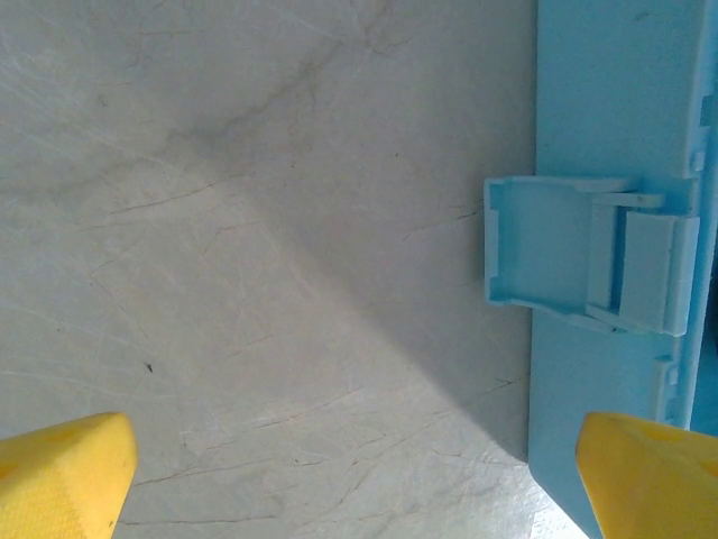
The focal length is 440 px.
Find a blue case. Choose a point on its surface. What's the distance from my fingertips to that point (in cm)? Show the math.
Where the fingertips would meet: at (356, 437), depth ≈ 9.3 cm
Blue case: at (601, 240), depth ≈ 12.9 cm
Forward = object depth − fingertip depth = 12.9 − 9.3 = 3.6 cm
Right of the fingertips ≈ 7.3 cm
Down from the fingertips ≈ -4.4 cm
Total distance = √(forward² + right² + down²) = √(3.6² + 7.3² + (-4.4)²) = 9.3 cm
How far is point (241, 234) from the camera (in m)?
0.147
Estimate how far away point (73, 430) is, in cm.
8.0
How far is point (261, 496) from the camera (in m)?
0.173
